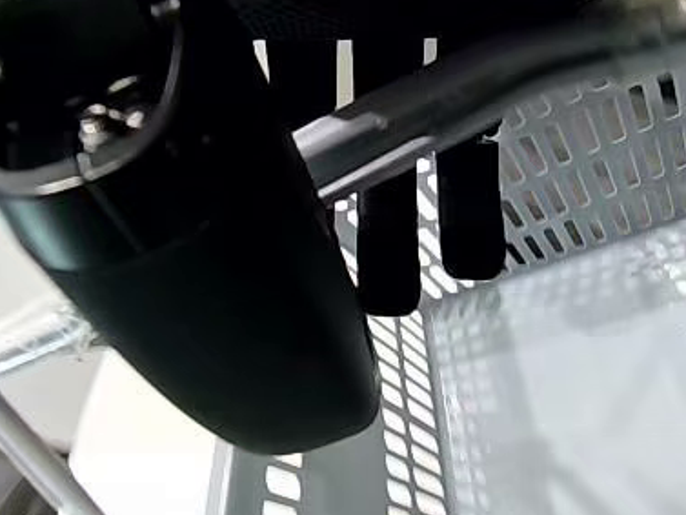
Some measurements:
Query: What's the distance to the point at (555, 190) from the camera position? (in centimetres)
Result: About 34.4 centimetres
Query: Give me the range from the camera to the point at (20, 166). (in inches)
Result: About 2.0 inches
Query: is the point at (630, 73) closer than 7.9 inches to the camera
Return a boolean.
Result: True
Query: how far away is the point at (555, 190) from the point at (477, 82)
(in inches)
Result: About 11.1 inches
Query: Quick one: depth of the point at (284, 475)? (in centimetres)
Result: About 26.5 centimetres
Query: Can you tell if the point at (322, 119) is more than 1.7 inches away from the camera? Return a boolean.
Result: True
